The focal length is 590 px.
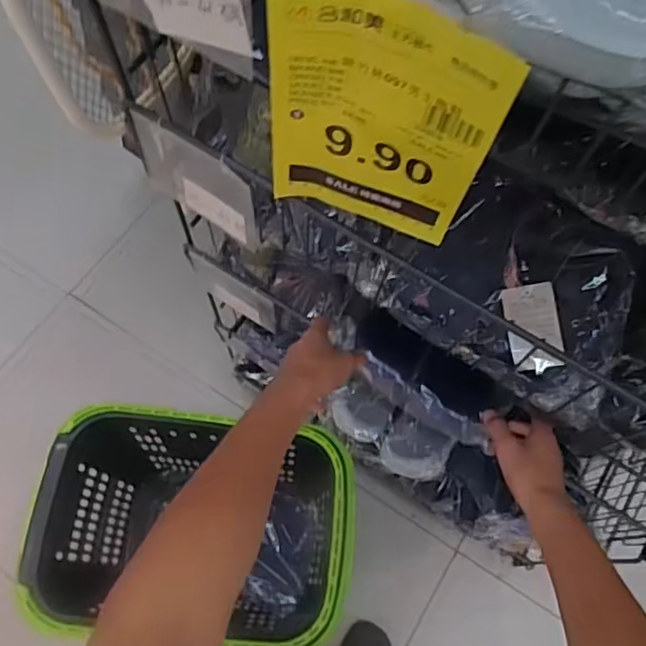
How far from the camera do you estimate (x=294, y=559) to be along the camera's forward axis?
1.115 metres

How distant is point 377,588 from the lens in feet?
4.578

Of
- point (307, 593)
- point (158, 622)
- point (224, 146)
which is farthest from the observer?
point (307, 593)

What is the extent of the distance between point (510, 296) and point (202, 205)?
344 millimetres

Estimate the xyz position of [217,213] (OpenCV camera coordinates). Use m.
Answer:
(-0.116, -0.121, 0.657)

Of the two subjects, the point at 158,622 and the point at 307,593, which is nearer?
the point at 158,622

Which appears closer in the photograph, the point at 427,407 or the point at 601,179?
the point at 601,179

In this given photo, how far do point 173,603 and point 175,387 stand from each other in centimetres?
164.3

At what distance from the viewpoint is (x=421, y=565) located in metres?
1.395

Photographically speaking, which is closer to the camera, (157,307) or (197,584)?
(197,584)

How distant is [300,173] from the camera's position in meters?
0.457

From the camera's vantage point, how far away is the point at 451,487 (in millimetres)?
1195

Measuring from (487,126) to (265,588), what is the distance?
101.3 cm

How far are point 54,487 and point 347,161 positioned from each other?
86.1 cm

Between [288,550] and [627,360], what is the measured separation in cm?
76.4

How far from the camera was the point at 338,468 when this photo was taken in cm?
104.4

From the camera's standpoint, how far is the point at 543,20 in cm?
24.4

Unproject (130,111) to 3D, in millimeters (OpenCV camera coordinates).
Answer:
(-191, -210, 595)

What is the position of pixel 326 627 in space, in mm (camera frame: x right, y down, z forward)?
(5, 489, 949)

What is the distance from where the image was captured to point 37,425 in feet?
5.728

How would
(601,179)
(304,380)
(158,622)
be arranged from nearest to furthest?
(158,622) < (601,179) < (304,380)

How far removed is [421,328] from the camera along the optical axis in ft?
2.039

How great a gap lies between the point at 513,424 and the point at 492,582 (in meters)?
0.807
